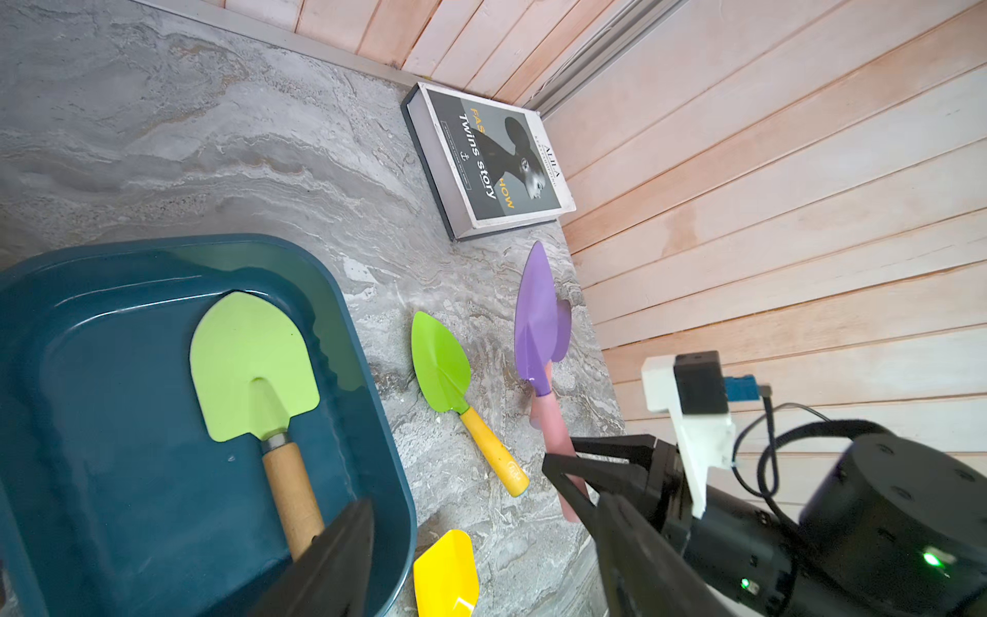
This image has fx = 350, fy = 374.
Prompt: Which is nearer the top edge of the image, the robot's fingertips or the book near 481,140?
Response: the book near 481,140

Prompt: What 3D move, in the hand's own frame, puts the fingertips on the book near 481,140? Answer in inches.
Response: left: 0.2 inches, up: 3.0 inches, forward: 17.2 inches

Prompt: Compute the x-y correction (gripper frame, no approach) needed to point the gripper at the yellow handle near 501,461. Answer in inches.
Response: right: 0.7 inches, down: 8.1 inches

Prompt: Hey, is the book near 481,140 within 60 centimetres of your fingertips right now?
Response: yep

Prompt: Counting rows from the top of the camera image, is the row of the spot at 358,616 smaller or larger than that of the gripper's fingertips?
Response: larger

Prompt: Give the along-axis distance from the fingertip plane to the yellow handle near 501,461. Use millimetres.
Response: 198 millimetres

